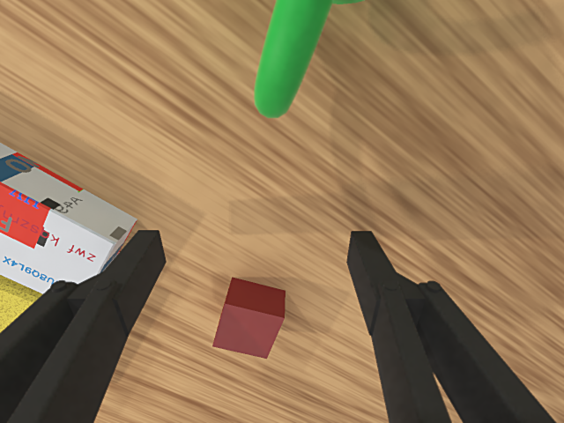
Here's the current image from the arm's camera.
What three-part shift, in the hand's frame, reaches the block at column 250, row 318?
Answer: 0.5 centimetres to the left; 4.7 centimetres down; 0.2 centimetres back
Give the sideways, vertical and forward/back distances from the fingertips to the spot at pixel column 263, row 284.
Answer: 0.2 centimetres to the right; 4.2 centimetres down; 2.0 centimetres forward
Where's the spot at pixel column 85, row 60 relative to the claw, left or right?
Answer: Left
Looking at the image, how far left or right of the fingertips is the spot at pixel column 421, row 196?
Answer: 8.2 centimetres to the right
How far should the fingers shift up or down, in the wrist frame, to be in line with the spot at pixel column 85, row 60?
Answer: 7.8 centimetres up
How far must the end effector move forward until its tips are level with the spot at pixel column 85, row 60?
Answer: About 2.6 centimetres
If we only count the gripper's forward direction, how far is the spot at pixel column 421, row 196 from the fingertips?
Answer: About 1.8 centimetres
